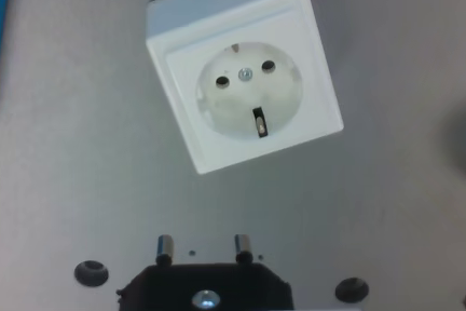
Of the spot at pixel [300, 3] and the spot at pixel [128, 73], the spot at pixel [300, 3] is higher.
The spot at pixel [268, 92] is 0.035 metres above the work surface.
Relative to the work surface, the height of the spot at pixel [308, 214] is 0.000 metres.
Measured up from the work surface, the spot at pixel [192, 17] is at 0.040 metres.
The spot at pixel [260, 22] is 0.050 metres above the work surface.
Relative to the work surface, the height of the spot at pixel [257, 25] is 0.050 metres.
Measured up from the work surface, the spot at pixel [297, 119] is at 0.050 metres.
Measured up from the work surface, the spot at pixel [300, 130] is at 0.050 metres.
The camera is 0.276 metres above the work surface.
